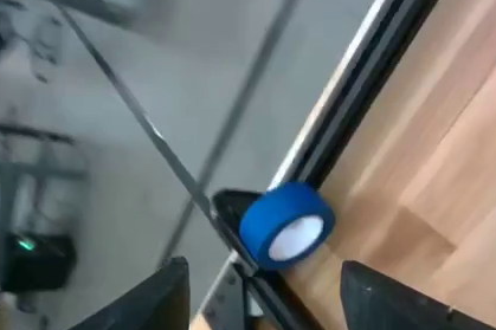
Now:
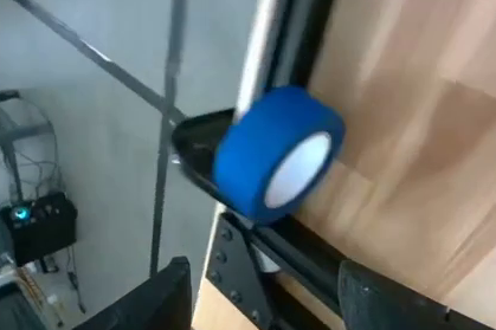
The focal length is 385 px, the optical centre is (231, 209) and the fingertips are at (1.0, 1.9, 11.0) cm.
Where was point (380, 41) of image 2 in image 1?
[369, 171]
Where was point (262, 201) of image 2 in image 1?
[266, 251]
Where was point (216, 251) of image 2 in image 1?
[217, 291]
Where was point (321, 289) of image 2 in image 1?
out of view
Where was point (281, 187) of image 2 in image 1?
[283, 245]
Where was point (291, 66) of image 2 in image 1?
[310, 171]
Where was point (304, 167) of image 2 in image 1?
[302, 237]
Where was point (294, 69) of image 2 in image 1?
[311, 173]
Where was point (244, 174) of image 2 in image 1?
[260, 226]
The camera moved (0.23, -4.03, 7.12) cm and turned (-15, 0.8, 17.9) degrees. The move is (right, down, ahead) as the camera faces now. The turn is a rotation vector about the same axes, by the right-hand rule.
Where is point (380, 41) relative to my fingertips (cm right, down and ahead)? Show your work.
Match in image 1: (369, 171)
Lens distortion: small
With the camera's turn undone = (369, 171) rotated by (15, -0.8, -17.9) degrees = (337, 22)
Parallax in x = 337 − 380 = -43 px
Pixels from centre = 337 − 231 = 106 px
Depth = (focal length × move right − pixels from centre × move ahead) ÷ parallax = (385 × 0.23 − 106 × 7.12) ÷ (-43) = (88.55 − 754.72) ÷ (-43) = -666.17 ÷ (-43) = 15.5 cm
Right of the camera = (x − centre x) × depth ÷ focal length = (380 − 231) × 15.5 ÷ 385 = 6.0 cm
Down from the camera = (y − centre y) × depth ÷ focal length = (41 − 209) × 15.5 ÷ 385 = -6.8 cm
Offset = (right, down, depth) − fingertips = (6.0, -6.8, 15.5) − (1.0, 1.9, 11.0) = (5.0, -8.7, 4.5) cm
Would the fingertips close on that exact spot? no
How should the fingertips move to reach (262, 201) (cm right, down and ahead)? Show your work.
Match in image 1: (266, 251)
Lens distortion: small
With the camera's turn undone = (266, 251) rotated by (15, -0.8, -17.9) degrees = (256, 139)
Parallax in y = 139 − 201 = -62 px
Pixels from centre = 139 − 209 = -70 px
Depth = (focal length × move down − pixels from centre × move ahead) ÷ parallax = (385 × (-4.03) − (-70) × 7.12) ÷ (-62) = (-1551.55 − (-498.4)) ÷ (-62) = -1053.15 ÷ (-62) = 17.0 cm
Right of the camera = (x − centre x) × depth ÷ focal length = (262 − 231) × 17.0 ÷ 385 = 1.4 cm
Down from the camera = (y − centre y) × depth ÷ focal length = (201 − 209) × 17.0 ÷ 385 = -0.4 cm
Offset = (right, down, depth) − fingertips = (1.4, -0.4, 17.0) − (1.0, 1.9, 11.0) = (0.4, -2.3, 6.0) cm
Would the fingertips close on that exact spot? no
